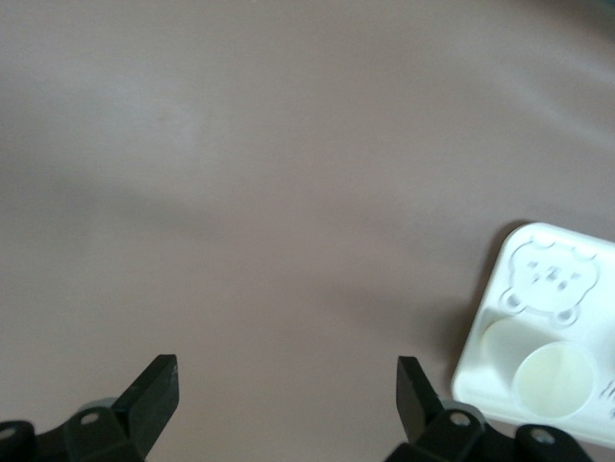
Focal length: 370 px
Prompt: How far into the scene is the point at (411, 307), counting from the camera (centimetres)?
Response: Looks like 40.5 cm.

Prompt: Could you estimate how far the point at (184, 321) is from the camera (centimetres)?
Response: Its depth is about 39.9 cm.

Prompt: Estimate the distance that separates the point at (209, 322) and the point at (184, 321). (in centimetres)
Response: approx 2.7 cm

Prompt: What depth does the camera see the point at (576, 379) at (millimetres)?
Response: Roughly 344 mm.

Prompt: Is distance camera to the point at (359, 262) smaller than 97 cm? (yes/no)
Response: Yes.

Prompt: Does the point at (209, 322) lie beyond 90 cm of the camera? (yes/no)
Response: No.

